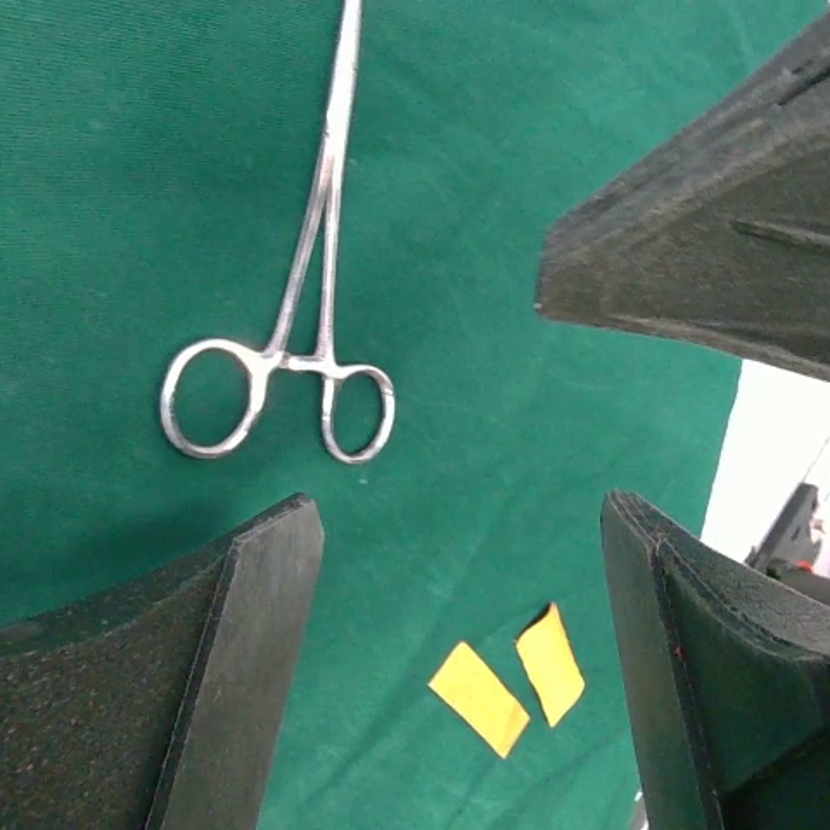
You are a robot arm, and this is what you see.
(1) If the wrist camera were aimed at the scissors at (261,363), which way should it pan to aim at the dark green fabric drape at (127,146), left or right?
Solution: left
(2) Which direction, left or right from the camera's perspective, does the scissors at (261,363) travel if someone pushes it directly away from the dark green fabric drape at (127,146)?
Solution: right
